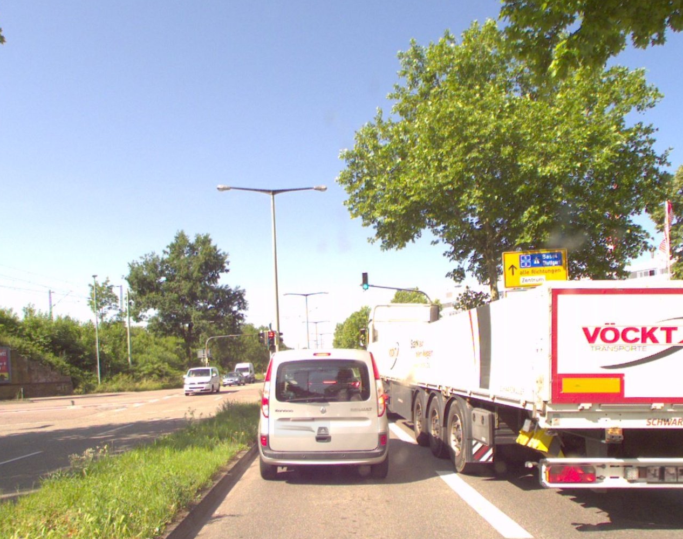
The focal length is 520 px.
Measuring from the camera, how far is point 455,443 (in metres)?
7.42

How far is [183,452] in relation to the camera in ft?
23.4

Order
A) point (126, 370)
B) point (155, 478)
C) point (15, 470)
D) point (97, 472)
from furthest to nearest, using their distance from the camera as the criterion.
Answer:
point (126, 370)
point (15, 470)
point (97, 472)
point (155, 478)

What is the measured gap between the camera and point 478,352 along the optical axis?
6.25 m

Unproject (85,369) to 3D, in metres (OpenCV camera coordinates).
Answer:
(-23.03, 8.72, 44.82)

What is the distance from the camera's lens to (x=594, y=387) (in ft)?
14.6

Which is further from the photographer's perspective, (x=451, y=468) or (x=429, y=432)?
(x=429, y=432)

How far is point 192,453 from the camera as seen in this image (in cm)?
697

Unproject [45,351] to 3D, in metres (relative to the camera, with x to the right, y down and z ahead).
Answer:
(-25.61, 6.80, 43.05)

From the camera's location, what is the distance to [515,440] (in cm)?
578

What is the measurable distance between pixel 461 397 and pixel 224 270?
7003 centimetres

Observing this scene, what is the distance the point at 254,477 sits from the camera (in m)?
6.36

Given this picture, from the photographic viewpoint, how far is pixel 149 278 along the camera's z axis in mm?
72149

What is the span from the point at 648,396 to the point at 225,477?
15.7ft

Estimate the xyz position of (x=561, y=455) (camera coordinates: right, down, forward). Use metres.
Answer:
(2.16, 1.80, 5.06)

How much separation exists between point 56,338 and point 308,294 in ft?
90.6

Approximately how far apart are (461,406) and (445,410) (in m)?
0.93

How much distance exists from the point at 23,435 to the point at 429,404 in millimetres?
12599

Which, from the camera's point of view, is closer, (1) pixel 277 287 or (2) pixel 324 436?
(2) pixel 324 436

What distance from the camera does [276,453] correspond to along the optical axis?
6.41 metres

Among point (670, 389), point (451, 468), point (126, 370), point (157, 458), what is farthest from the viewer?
point (126, 370)

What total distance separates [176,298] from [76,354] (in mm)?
24970

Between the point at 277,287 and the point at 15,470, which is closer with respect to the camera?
the point at 15,470
